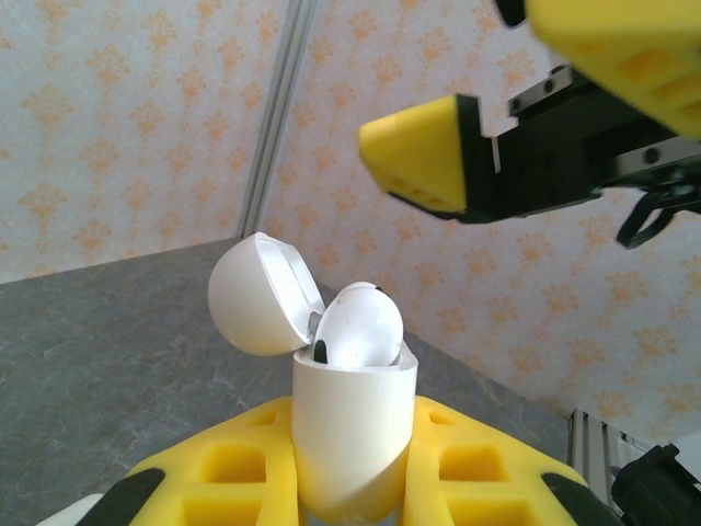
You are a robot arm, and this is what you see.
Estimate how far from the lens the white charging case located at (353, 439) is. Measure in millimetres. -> 63 millimetres
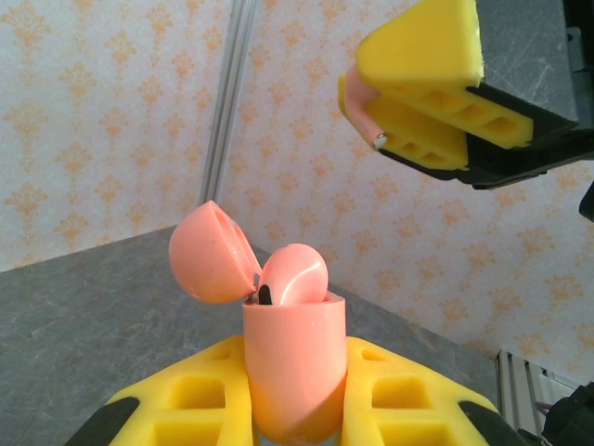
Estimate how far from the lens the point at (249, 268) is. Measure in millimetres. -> 76 millimetres
